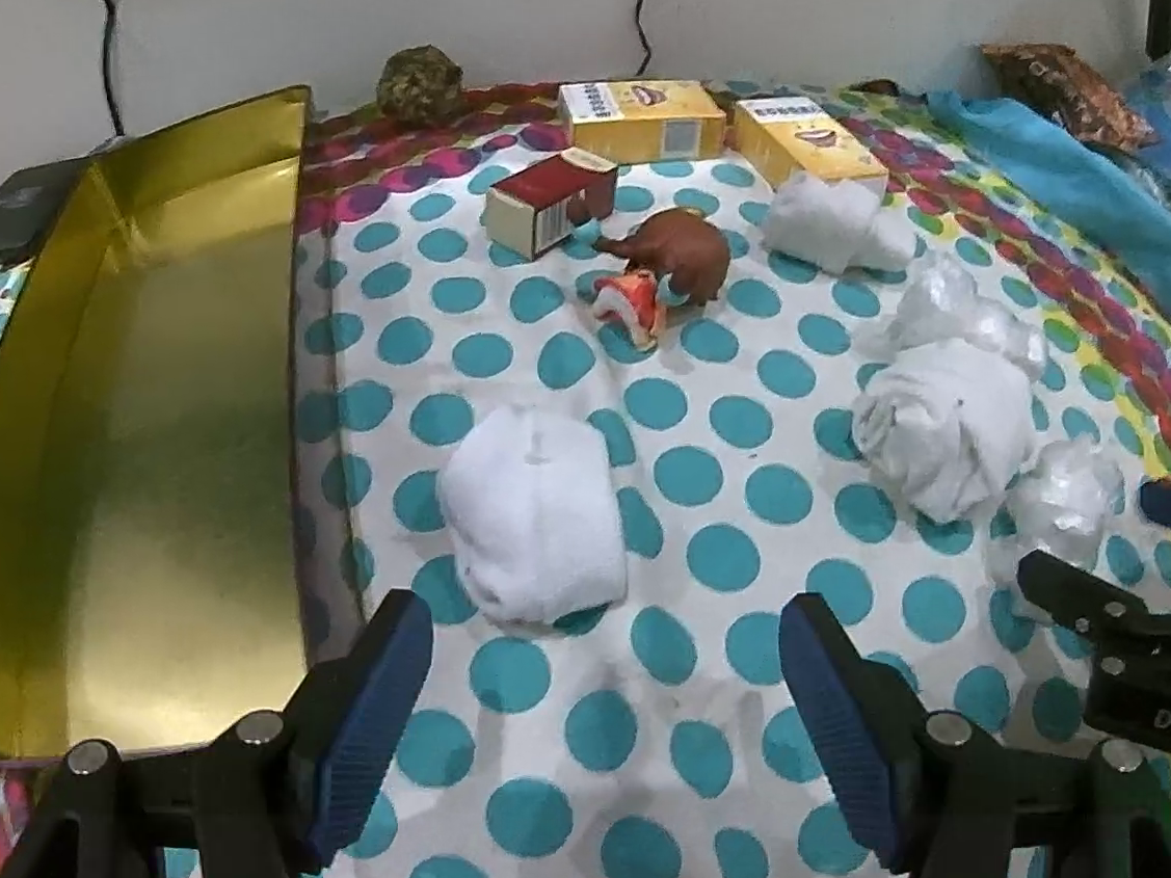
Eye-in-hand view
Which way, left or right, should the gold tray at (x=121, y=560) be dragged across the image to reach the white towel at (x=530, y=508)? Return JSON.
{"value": "right"}

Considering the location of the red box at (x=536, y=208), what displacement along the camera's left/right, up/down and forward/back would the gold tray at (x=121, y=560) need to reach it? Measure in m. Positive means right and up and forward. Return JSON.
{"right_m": 0.153, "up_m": 0.141, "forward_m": 0.069}

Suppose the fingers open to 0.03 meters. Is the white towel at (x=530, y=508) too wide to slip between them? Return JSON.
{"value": true}

